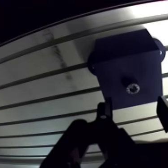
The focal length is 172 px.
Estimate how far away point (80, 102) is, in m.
0.314
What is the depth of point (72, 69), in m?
0.272
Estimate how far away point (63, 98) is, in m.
0.307
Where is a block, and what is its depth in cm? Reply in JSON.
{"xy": [126, 66], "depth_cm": 18.5}
